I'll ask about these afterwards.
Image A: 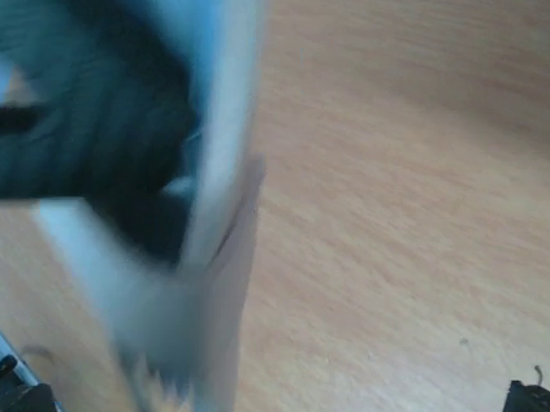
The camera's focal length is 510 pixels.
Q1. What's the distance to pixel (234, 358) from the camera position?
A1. Roughly 281 millimetres

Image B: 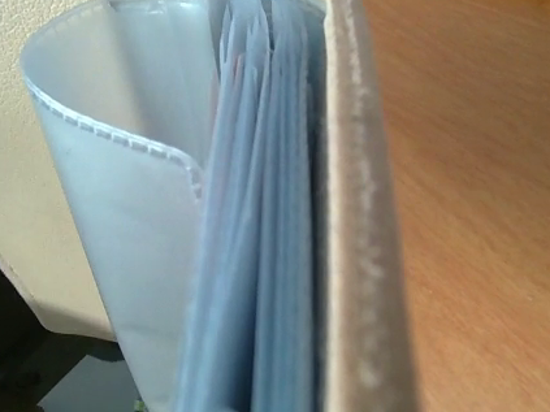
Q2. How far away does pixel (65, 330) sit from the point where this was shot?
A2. Roughly 166 millimetres

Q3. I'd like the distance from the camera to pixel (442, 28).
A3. Roughly 442 millimetres

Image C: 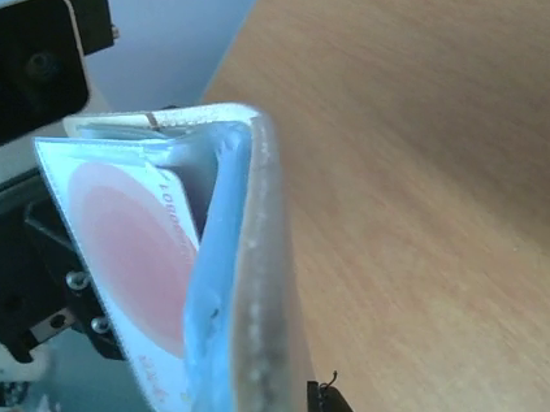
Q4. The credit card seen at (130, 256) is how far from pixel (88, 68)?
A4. Roughly 595 millimetres

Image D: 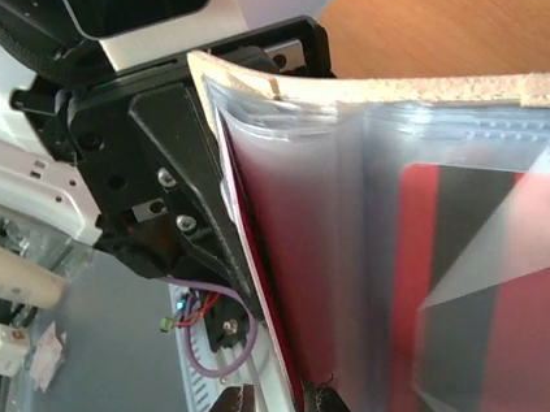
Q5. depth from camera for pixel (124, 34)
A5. Roughly 173 millimetres

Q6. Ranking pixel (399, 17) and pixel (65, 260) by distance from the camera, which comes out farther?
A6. Pixel (65, 260)

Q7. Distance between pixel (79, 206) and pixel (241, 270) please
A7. Roughly 342 millimetres

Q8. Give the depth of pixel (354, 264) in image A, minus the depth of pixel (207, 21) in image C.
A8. -443 millimetres

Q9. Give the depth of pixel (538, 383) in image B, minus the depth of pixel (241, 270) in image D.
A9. 159 millimetres

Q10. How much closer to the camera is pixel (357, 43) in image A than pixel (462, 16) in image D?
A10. 221 millimetres

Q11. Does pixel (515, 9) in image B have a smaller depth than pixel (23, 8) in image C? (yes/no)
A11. No

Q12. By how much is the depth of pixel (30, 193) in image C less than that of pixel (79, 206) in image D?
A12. 271 millimetres

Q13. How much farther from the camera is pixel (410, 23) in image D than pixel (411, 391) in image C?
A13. 208 millimetres

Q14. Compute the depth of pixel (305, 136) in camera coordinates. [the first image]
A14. Roughly 265 millimetres

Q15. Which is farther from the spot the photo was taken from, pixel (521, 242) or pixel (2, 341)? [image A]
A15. Pixel (2, 341)

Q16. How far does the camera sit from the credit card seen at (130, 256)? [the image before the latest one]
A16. Roughly 124 millimetres

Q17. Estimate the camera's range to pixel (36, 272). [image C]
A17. Roughly 171 millimetres

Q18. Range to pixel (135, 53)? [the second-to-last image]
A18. Roughly 668 millimetres

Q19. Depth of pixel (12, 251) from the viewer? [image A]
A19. Roughly 447 millimetres

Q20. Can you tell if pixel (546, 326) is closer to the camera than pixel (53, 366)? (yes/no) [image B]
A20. No

